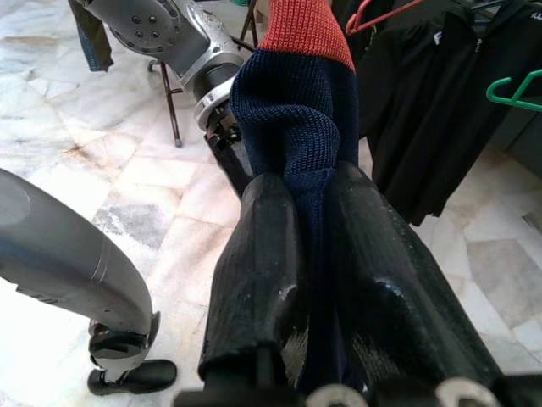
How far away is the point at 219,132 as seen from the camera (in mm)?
246

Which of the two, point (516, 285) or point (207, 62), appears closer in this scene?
point (207, 62)

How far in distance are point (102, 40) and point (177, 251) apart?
650mm

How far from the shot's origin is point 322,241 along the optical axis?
72 millimetres

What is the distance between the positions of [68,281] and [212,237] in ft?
2.079

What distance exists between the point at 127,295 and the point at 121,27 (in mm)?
298

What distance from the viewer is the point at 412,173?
737 millimetres

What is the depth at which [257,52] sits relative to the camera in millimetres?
82

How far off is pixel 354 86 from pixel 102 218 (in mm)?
1023

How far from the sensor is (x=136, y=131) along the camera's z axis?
46.77 inches

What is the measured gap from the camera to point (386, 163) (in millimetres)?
740

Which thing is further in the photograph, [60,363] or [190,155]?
[190,155]

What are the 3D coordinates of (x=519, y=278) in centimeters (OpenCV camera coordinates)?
(70.1, 23.0, 96.5)

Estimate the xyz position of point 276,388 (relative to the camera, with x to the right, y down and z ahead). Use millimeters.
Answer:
(0, 33, 57)

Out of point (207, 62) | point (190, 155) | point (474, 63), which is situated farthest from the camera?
point (190, 155)

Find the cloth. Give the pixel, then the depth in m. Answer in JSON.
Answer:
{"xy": [297, 93], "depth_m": 0.085}

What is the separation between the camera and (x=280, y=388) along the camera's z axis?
2.25 inches

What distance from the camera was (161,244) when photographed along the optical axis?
93.7 centimetres
